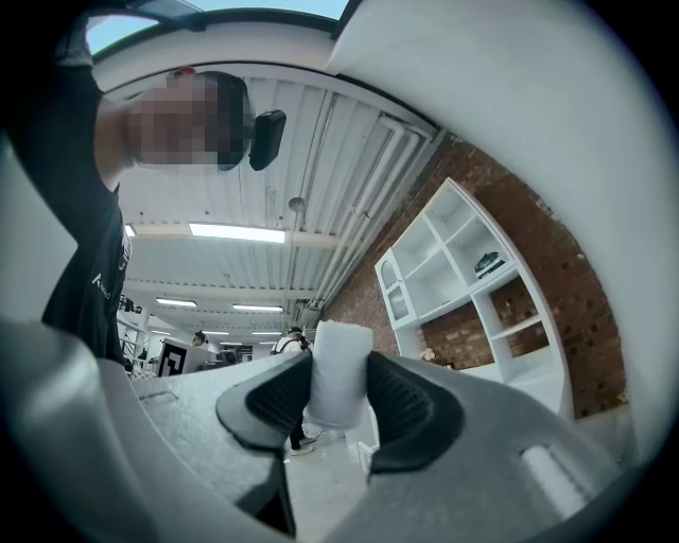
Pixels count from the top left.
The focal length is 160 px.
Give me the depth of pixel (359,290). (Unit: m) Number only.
2.67

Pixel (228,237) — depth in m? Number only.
1.75

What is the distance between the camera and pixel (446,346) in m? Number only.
1.09

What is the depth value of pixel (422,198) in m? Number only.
1.40

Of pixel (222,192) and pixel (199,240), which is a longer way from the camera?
pixel (199,240)

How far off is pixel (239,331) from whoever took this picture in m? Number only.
5.24

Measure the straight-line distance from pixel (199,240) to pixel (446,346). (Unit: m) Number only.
3.56

